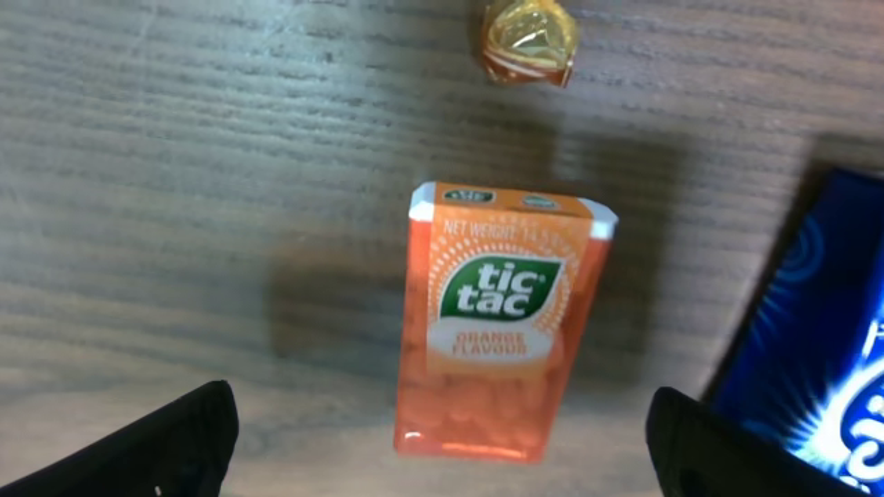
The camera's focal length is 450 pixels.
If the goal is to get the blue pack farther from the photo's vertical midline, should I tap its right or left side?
left
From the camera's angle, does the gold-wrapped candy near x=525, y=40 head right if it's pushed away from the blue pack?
no
